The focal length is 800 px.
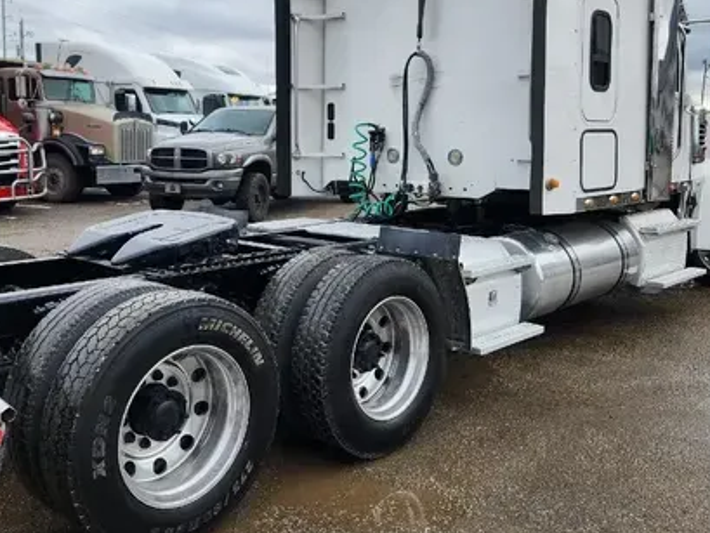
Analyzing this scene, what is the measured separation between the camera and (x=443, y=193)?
18.4 feet

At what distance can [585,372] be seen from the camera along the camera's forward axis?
5.35m

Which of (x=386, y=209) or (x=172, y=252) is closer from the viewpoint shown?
(x=172, y=252)

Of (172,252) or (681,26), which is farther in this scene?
(681,26)

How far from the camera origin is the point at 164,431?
121 inches

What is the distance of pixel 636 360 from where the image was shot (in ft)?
18.5

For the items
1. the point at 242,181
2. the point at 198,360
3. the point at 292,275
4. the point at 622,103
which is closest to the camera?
the point at 198,360

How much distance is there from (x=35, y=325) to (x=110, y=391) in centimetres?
69

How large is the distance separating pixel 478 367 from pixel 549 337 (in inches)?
41.8

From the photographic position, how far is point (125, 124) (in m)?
15.9

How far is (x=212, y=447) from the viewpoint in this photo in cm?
323

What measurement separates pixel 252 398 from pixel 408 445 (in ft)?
3.72

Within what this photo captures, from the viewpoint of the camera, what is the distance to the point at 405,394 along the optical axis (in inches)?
161

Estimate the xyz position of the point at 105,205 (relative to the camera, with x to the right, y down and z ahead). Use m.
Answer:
(-4.86, -1.18, 15.26)

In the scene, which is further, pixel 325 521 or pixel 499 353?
pixel 499 353

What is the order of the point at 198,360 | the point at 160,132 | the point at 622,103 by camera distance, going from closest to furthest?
the point at 198,360, the point at 622,103, the point at 160,132

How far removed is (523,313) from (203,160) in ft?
26.6

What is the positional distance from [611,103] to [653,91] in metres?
0.62

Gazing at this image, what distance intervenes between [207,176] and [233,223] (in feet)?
27.3

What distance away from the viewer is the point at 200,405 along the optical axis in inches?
128

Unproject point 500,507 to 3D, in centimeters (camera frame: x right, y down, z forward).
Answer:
(61, 100, 347)

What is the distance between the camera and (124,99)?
56.0ft

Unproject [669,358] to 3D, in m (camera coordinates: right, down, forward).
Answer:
(2.17, 0.63, 5.68)
